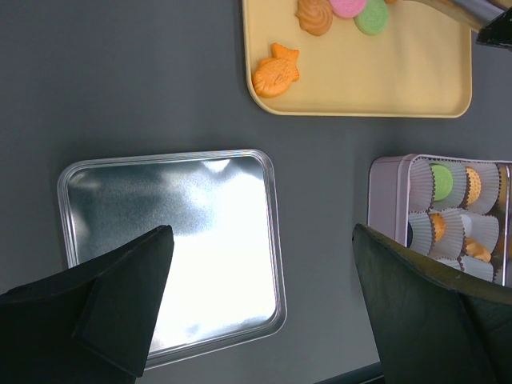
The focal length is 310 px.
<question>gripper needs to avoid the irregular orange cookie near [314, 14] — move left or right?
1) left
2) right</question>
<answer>1</answer>
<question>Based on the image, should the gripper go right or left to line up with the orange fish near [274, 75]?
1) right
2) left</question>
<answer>1</answer>
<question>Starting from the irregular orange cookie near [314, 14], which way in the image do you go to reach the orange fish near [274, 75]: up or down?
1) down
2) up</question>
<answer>1</answer>
